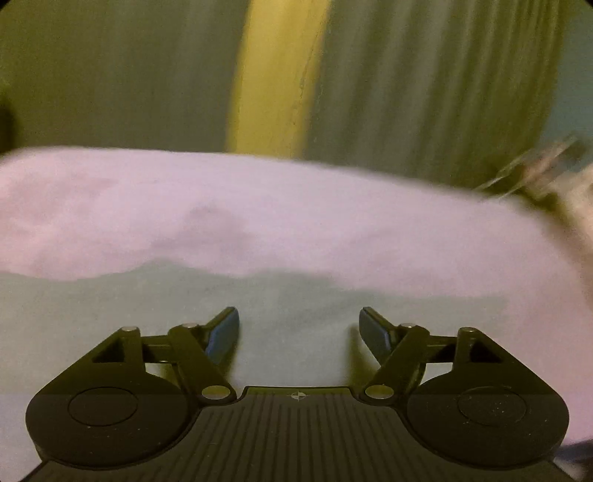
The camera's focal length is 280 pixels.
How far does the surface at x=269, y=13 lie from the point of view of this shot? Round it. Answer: 27in
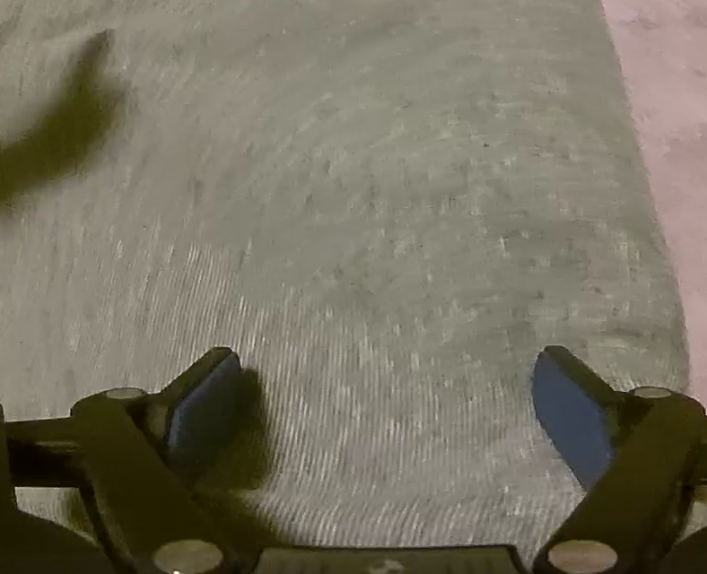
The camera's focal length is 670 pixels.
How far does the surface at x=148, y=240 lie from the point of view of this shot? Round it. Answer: 8in
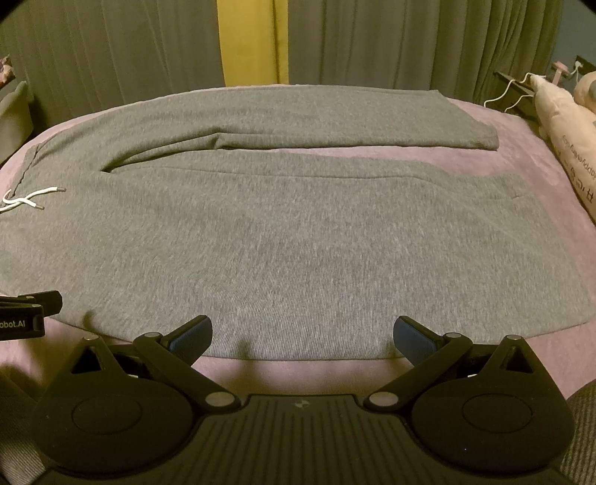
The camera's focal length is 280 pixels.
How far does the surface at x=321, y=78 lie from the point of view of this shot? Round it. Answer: 37in
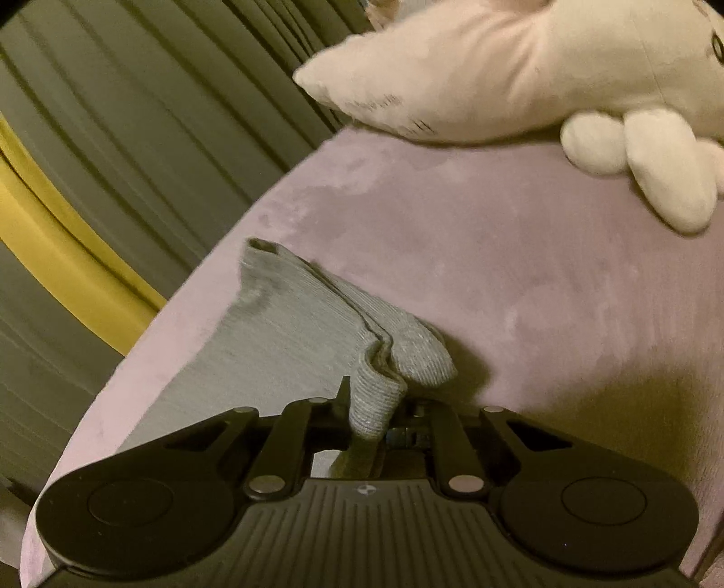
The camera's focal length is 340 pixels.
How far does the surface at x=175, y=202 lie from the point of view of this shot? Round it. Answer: 44in
